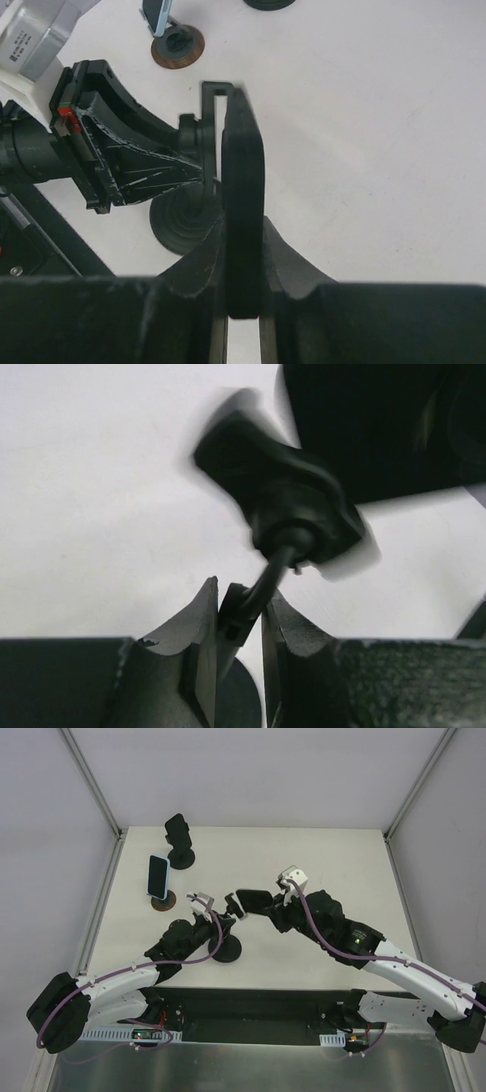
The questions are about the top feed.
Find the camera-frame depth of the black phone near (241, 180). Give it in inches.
3.9 inches.
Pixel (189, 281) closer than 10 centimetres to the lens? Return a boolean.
True
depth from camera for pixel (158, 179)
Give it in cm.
27.2 centimetres.
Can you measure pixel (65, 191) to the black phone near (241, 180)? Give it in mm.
456 millimetres.
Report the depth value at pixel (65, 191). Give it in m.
0.471 metres.
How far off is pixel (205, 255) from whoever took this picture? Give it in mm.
95 millimetres.
